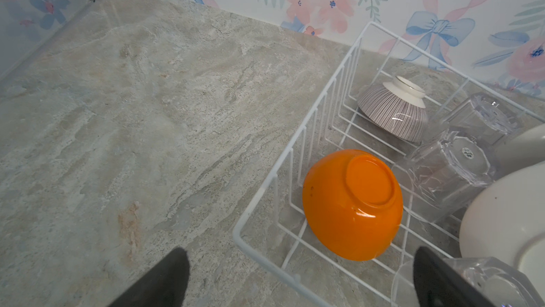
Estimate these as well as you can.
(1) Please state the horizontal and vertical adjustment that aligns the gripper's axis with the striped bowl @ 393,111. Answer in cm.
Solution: 13.6 right, 4.3 down
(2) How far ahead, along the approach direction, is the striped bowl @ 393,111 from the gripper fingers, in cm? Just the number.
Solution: 24.4
